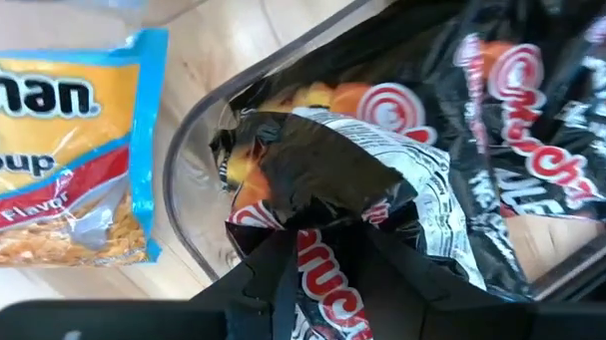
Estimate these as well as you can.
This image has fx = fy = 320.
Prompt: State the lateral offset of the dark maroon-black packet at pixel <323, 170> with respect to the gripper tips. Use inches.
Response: My estimate is 0.1 inches to the left.

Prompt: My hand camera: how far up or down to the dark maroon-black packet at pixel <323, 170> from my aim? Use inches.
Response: Move 1.0 inches up.

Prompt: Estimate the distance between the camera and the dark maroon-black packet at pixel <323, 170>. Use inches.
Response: 3.9 inches or so.

